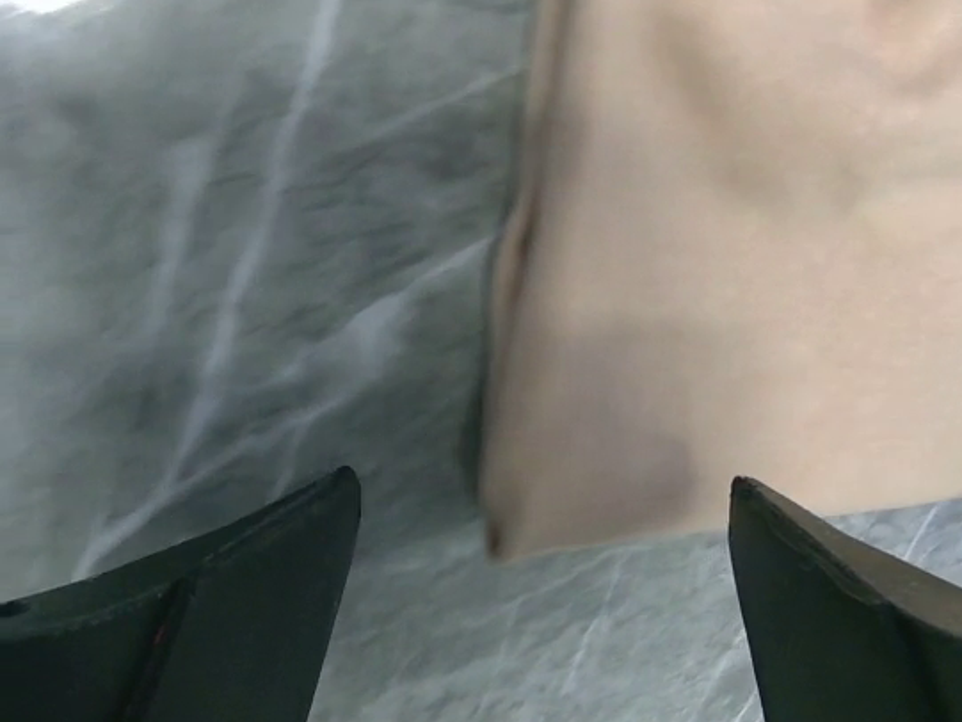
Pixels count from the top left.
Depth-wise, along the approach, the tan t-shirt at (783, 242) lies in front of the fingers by 62 mm.
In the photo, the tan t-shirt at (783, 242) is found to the right of the gripper.
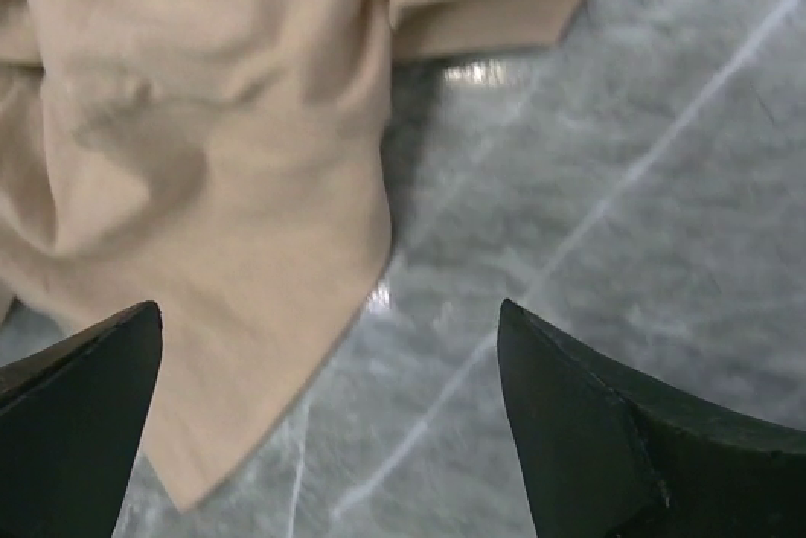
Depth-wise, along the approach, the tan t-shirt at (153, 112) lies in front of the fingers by 74 mm.
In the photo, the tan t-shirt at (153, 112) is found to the left of the gripper.
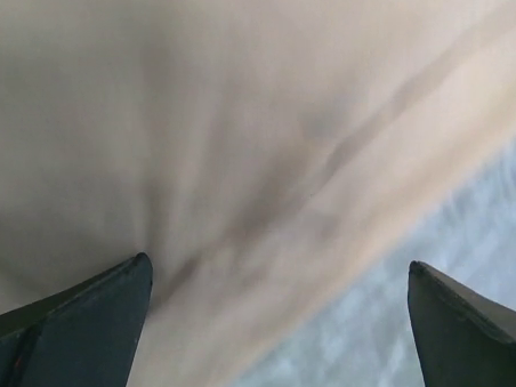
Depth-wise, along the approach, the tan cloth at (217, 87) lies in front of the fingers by 39 mm.
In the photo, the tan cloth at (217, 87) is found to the left of the gripper.
